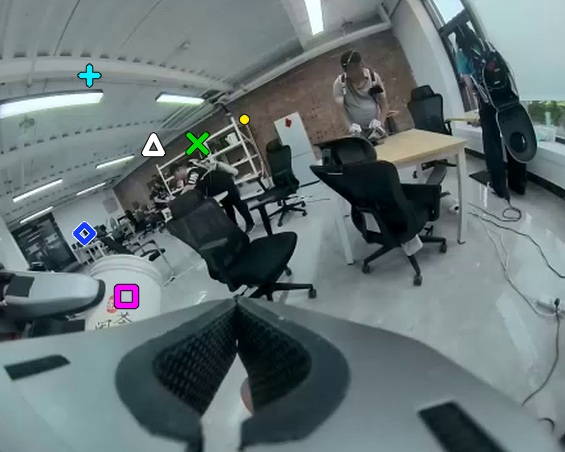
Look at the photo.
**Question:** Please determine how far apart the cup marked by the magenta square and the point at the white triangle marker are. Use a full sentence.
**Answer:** The actual distance between the cup marked by the magenta square and the point at the white triangle marker is close to 6.28 metres.

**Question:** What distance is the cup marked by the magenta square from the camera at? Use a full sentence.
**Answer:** The cup marked by the magenta square has a depth from the camera of 0.12 metres.

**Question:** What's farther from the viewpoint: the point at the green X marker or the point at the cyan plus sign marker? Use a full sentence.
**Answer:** As for the point at the green X marker and the point at the cyan plus sign marker, the farther away is the point at the green X marker.

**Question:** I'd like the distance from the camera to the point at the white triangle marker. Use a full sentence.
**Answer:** In camera coordinates, the point at the white triangle marker has a depth of 4.57 metres.

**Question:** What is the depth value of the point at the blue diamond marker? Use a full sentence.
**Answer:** The point at the blue diamond marker sits 3.60 metres from the camera.

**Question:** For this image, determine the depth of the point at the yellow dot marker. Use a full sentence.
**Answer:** The point at the yellow dot marker is at a depth of 4.44 metres.

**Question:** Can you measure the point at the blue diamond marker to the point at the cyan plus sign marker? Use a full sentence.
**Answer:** The 3D distance between the point at the blue diamond marker and the point at the cyan plus sign marker comes to 4.63 metres.

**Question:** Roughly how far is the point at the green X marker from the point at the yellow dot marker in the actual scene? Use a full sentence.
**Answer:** The vector from the point at the green X marker to the point at the yellow dot marker has a length of 1.48 metres.

